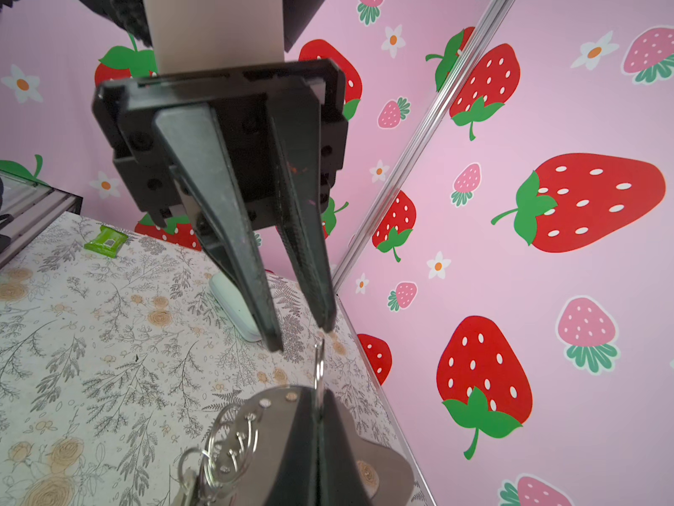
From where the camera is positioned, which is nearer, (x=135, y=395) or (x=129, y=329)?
(x=135, y=395)

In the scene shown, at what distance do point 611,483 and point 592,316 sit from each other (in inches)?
7.54

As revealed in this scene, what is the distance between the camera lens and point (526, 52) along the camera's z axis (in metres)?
0.646

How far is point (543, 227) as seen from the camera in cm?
52.1

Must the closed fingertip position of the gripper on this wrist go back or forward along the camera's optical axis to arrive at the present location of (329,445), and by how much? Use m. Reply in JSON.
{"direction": "back", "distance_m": 0.025}

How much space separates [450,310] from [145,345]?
1.893 ft

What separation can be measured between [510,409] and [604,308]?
19.8 cm

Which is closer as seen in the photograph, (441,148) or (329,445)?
(329,445)

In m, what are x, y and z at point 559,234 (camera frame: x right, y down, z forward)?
(0.369, -0.029, 0.498)

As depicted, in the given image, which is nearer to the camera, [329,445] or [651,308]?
[329,445]

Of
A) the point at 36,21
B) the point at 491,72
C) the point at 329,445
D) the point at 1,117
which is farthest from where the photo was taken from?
the point at 491,72

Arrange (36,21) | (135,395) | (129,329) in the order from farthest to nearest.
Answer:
(36,21)
(129,329)
(135,395)

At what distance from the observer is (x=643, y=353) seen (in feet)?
1.269

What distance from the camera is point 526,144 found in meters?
0.587

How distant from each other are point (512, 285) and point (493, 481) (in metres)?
0.299

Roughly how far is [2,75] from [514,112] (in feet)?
3.376

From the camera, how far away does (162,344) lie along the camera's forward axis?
0.454 metres

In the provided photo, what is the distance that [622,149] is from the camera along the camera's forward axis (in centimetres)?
46.3

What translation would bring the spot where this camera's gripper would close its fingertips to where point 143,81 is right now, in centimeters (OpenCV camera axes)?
(-6.7, -11.0, 0.6)

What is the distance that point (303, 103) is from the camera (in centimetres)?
10.6

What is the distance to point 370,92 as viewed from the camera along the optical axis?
0.730m

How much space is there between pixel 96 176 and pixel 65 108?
0.137m

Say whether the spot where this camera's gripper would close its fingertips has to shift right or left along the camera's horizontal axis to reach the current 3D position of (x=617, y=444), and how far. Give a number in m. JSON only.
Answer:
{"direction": "right", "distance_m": 0.356}

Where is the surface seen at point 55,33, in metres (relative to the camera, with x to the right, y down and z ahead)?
(-0.533, -0.388, 0.488)

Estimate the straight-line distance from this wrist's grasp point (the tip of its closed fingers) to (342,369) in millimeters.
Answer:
590

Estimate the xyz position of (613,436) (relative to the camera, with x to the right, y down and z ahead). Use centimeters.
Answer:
(34.7, 21.6, 38.7)

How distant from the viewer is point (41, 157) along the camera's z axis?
56.7 centimetres
